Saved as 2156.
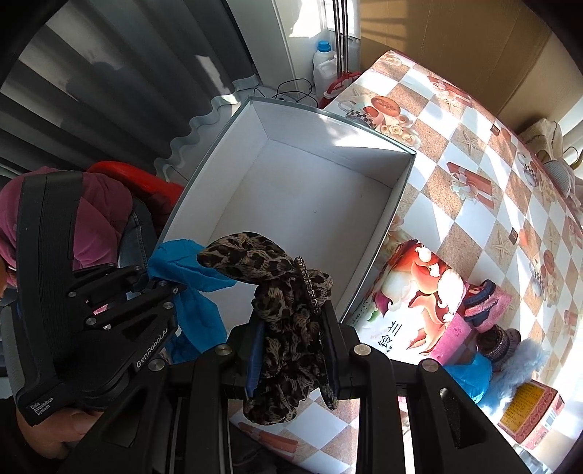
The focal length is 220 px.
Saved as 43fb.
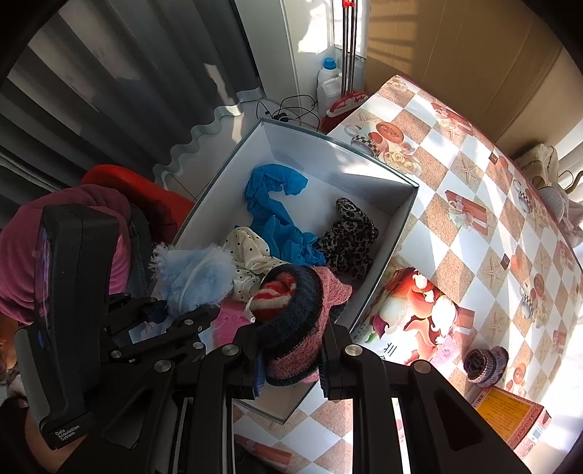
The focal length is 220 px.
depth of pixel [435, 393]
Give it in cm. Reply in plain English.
Pixel [435, 393] sits about 5.2 cm away.
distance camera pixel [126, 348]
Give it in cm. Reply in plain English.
That's 9.6 cm.
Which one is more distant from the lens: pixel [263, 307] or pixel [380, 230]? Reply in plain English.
Pixel [380, 230] is farther.
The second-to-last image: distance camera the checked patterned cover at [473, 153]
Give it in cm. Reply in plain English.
The camera is 25.7 cm from the checked patterned cover at [473, 153].
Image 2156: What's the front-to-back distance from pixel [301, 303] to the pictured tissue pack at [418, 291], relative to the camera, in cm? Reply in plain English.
It's 8.7 cm deeper.
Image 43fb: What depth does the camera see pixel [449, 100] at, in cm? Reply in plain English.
Roughly 43.1 cm.
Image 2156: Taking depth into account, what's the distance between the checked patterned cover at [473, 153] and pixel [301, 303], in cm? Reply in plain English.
~37.7 cm
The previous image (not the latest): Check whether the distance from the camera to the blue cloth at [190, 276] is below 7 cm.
no
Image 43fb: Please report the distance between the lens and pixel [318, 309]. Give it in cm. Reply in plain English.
8.8 cm or so.
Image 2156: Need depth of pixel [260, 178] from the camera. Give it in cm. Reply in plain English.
About 30.5 cm.
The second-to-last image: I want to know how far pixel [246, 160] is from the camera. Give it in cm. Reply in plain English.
Roughly 29.3 cm from the viewpoint.
